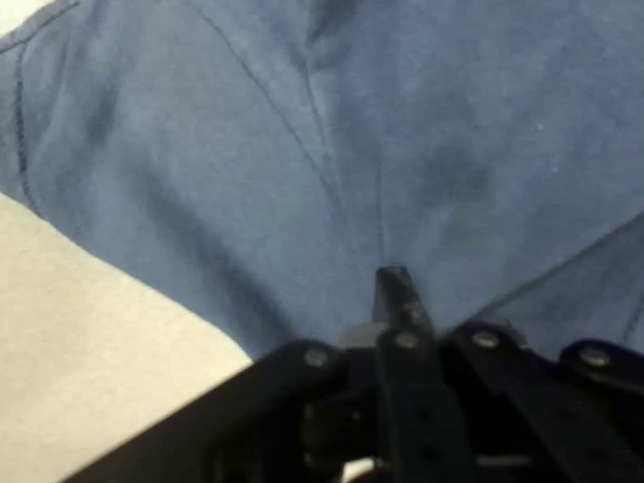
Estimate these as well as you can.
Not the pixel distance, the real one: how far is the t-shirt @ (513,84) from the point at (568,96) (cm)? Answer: roughly 1.4 cm
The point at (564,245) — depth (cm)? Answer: Its depth is about 16.7 cm.
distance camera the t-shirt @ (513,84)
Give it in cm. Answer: The camera is 16.8 cm from the t-shirt @ (513,84).
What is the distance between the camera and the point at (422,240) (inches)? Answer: Looks like 7.1 in.
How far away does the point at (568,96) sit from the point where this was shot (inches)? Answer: Close to 6.4 in.
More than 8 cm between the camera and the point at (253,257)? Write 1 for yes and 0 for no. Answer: 1
